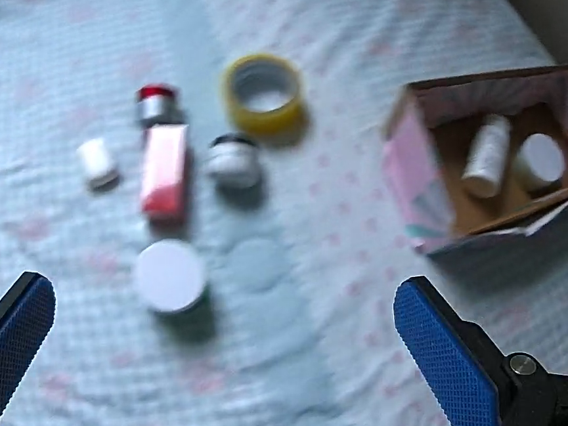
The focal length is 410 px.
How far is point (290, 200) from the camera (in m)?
0.454
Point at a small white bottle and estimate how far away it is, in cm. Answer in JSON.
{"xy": [98, 163], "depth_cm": 46.1}
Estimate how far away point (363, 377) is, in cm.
35.9
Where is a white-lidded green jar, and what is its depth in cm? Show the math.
Location: (172, 285)
Edges: (153, 242), (187, 311)
Size in pixels = sqrt((187 - 153)^2 + (311 - 242)^2) = 77 px
Actual size: about 7.4 cm
Distance = focal length * actual size / size in pixels = 410 * 7.4 / 77 = 39.4 cm
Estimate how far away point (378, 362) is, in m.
0.366
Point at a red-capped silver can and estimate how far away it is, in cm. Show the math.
Location: (157, 103)
Edges: (137, 108), (178, 101)
Size in pixels = sqrt((178 - 137)^2 + (108 - 101)^2) = 42 px
Actual size: about 4.9 cm
Distance = focal length * actual size / size in pixels = 410 * 4.9 / 42 = 47.8 cm
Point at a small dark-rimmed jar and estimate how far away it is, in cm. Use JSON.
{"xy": [234, 160], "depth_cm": 42.7}
